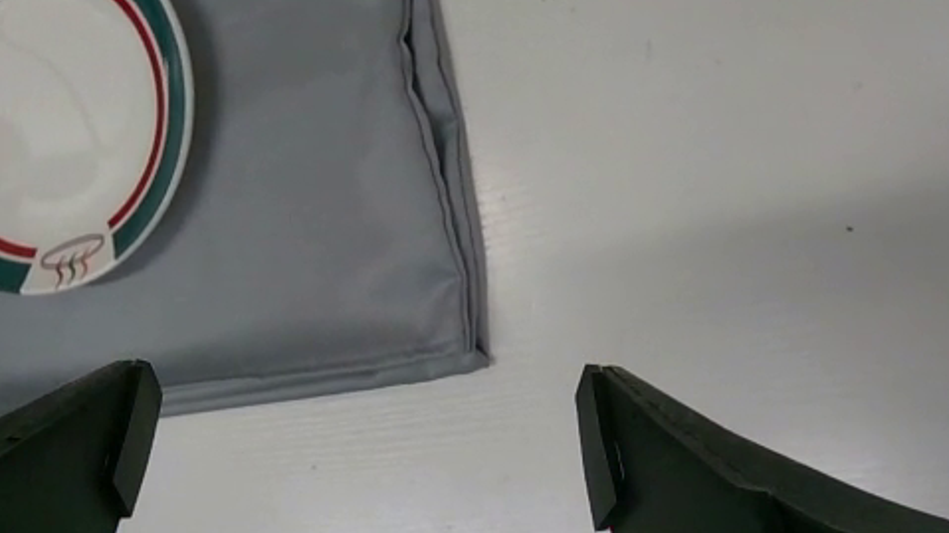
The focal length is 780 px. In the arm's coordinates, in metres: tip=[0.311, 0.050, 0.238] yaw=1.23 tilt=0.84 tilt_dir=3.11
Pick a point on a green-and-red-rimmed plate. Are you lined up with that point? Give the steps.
Green-and-red-rimmed plate: at (30, 68)
Going straight down, the gripper lands at: (543, 287)
Error right in the image ≈ -0.278 m
Error up in the image ≈ 0.115 m
Image right, in the arm's axes = (cos(yaw), sin(yaw)) = (cos(1.23), sin(1.23)) = (0.334, 0.942)
Image up, in the arm's axes = (-sin(yaw), cos(yaw)) = (-0.942, 0.334)
Move = error right × image right + error up × image up = -0.278 × (0.334, 0.942) + 0.115 × (-0.942, 0.334) = (-0.201, -0.223) m
Goal = tip + move = (0.311, 0.050) + (-0.201, -0.223) = (0.110, -0.173) m
Length of the move = √((-0.201)² + (-0.223)²) = 0.300 m
Lined up (within 0.02 m)? 0.300 ≥ 0.02, so no
